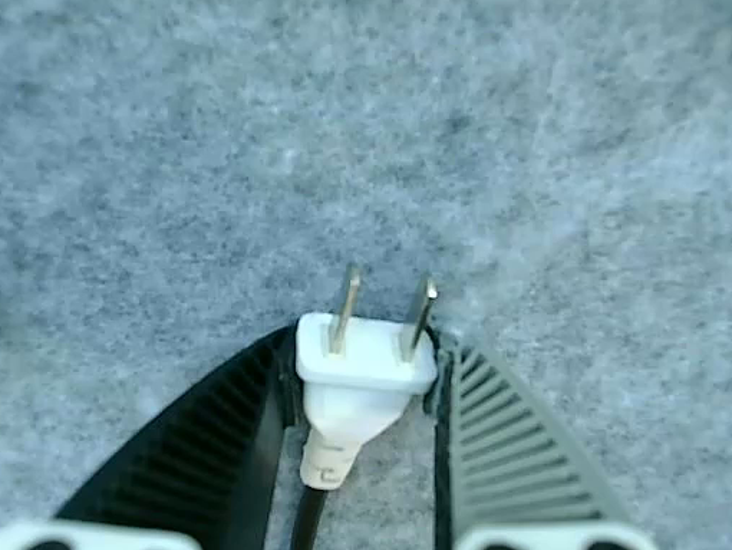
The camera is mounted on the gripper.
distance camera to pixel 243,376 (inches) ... 4
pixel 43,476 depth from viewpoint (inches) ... 5
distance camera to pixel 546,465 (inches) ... 4
